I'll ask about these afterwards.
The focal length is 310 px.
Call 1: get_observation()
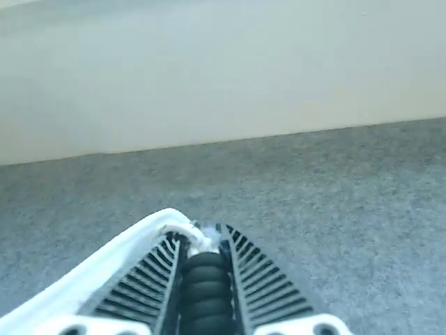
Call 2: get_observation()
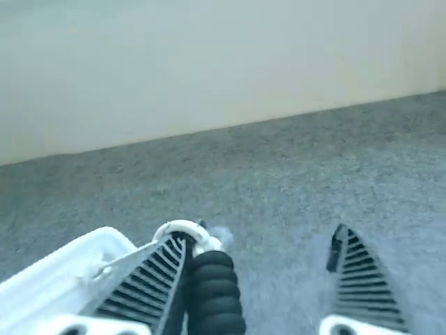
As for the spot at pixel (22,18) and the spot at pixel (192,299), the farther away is the spot at pixel (22,18).
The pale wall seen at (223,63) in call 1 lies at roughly 45 centimetres from the camera.
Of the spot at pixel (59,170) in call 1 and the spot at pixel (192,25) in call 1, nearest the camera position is the spot at pixel (192,25) in call 1.
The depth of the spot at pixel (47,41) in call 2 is 41 centimetres.
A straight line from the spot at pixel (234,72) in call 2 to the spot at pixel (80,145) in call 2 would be 27 centimetres long.
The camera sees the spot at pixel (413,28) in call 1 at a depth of 42 centimetres.
